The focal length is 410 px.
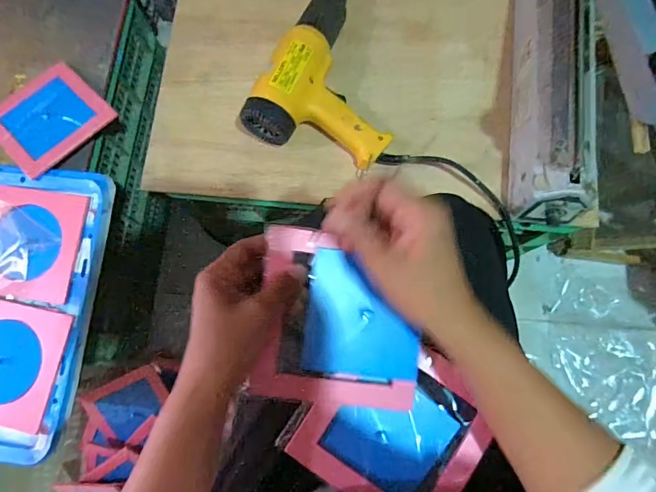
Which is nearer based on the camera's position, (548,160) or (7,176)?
(548,160)

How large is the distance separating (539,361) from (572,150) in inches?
19.76

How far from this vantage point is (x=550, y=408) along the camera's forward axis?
0.917 feet

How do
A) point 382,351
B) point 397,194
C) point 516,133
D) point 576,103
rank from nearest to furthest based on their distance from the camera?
point 397,194 → point 382,351 → point 576,103 → point 516,133

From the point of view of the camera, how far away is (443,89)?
0.587 m

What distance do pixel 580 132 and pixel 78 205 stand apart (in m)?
0.606

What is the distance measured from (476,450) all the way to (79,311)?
0.477 meters

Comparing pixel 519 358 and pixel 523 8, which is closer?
pixel 519 358

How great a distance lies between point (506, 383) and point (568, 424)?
0.151ft

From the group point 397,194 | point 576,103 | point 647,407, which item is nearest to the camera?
point 397,194

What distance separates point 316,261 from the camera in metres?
0.344

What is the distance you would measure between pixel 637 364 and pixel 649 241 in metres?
0.229

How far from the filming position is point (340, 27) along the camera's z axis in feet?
1.910

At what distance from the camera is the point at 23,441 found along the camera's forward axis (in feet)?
1.572

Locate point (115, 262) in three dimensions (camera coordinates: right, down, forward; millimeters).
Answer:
(-380, 29, 725)

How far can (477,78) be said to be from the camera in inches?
23.08

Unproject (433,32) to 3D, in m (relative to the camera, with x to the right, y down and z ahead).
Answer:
(0.153, -0.311, 0.603)

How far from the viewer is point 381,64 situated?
23.49 inches

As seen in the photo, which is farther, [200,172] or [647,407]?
[647,407]

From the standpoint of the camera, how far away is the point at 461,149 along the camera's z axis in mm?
550

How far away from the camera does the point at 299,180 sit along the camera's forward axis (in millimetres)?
561

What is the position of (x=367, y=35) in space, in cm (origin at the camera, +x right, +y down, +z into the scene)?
(5.7, -30.6, 60.0)
